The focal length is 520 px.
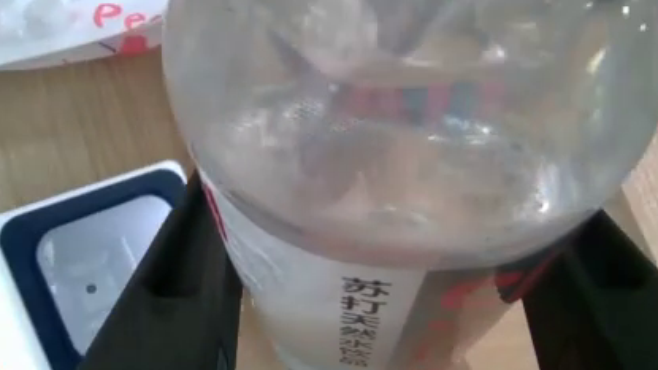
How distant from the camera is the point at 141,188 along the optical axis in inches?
10.37

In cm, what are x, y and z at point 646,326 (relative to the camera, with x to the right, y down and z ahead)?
(4.5, 2.0, 7.5)

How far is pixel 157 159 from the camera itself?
0.351 meters

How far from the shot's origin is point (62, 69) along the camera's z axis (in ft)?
1.061

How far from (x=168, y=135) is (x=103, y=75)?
0.058 meters

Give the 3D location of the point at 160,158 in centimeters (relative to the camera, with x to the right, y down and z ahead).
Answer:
(-11.5, -1.9, 35.4)

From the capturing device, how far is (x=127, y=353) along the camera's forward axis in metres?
0.073

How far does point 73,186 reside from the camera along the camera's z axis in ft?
1.006

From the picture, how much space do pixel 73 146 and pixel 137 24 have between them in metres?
0.091

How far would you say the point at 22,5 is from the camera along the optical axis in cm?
25.0

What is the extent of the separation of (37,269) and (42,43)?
0.110m

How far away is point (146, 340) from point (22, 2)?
9.63 inches

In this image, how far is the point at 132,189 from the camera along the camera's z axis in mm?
260

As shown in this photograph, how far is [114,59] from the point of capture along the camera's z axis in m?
0.351

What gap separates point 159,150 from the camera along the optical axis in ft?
1.163

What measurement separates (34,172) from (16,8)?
3.65 inches

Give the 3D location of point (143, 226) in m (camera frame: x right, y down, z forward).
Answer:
(-0.094, 0.021, 0.261)

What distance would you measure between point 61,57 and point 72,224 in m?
0.098
